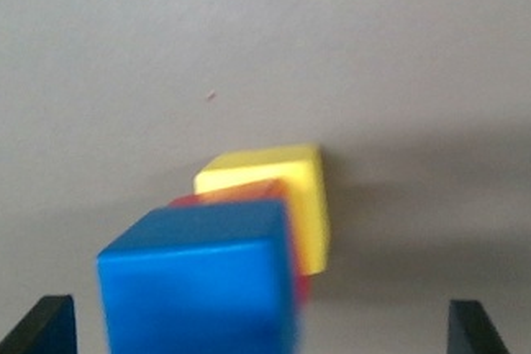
Question: up or down in the cam view to aim at the yellow block near [290, 164]
Reply in plain English.
Answer: For the fingers to point right at the yellow block near [290, 164], the wrist-cam view says move up.

Question: How big is the sideways gap from the hand to the blue block near [195, 281], and which way? Reply in plain English.
Answer: To line the gripper up with the blue block near [195, 281], it needs to move 0.018 m to the left.

Question: How far should the hand move laterally to line up with the yellow block near [290, 164]? Reply in plain English.
Answer: The off-center distance of the yellow block near [290, 164] from the gripper centerline is 0.003 m to the right.

Question: gripper cam: up or down to line up with the blue block near [195, 281]? Reply in plain English.
Answer: Going by the hand-eye camera, the hand must shift toward the blue block near [195, 281] up.

